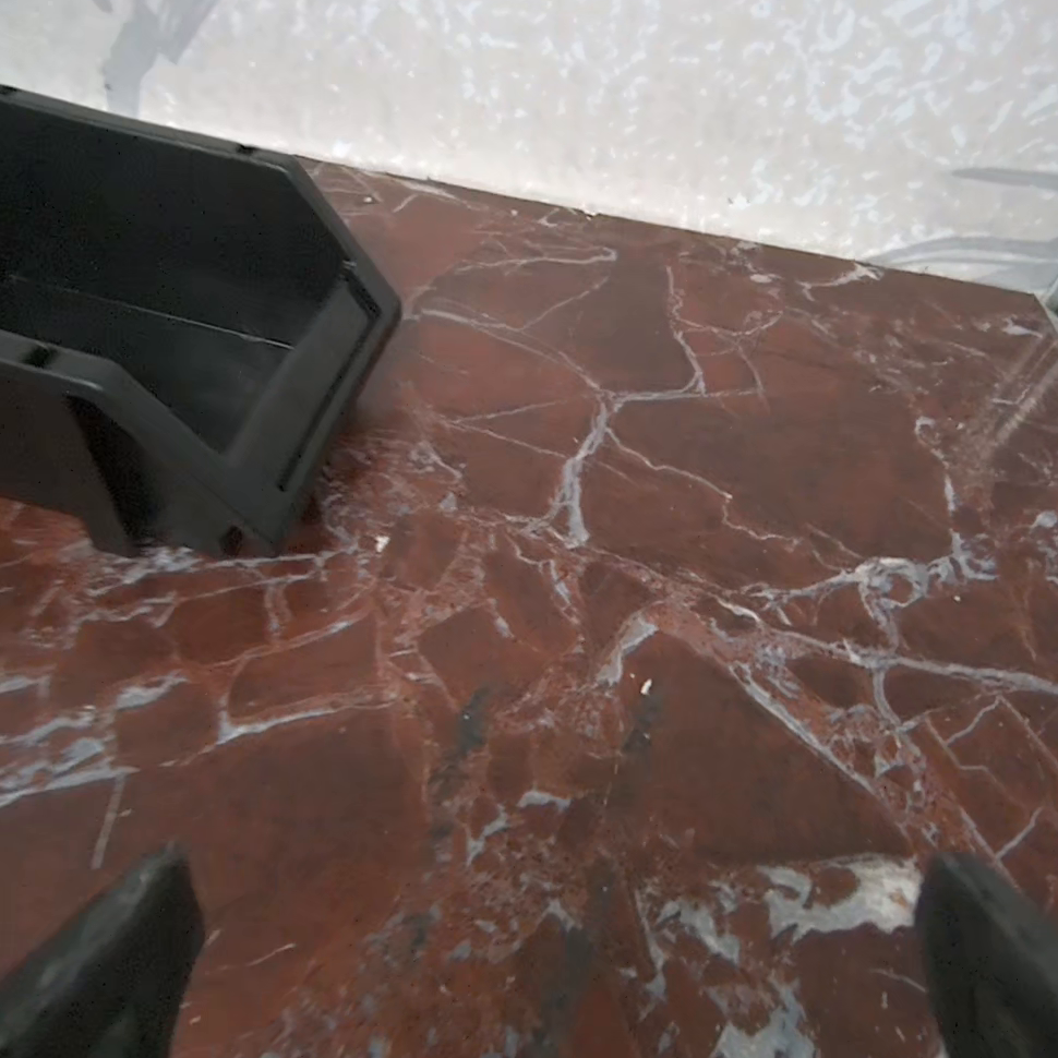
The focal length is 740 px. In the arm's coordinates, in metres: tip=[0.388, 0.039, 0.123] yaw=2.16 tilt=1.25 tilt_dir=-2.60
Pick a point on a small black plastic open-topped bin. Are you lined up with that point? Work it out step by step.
Small black plastic open-topped bin: at (48, 302)
Where the gripper would land if lowered vertically: (480, 1047)
Error right in the picture ≈ -0.201 m
Error up in the picture ≈ 0.240 m
Picture right, in the arm's axes = (cos(yaw), sin(yaw)) = (cos(2.16), sin(2.16)) = (-0.556, 0.831)
Picture up, in the arm's axes = (-sin(yaw), cos(yaw)) = (-0.831, -0.556)
Move = error right · picture right + error up · picture up = -0.201 · (-0.556, 0.831) + 0.240 · (-0.831, -0.556) = (-0.088, -0.300) m
Target = tip + move = (0.388, 0.039) + (-0.088, -0.300) = (0.300, -0.261) m
Length of the move = √((-0.088)² + (-0.300)²) = 0.313 m
Lined up (within 0.02 m)? 0.313 ≥ 0.02, so no
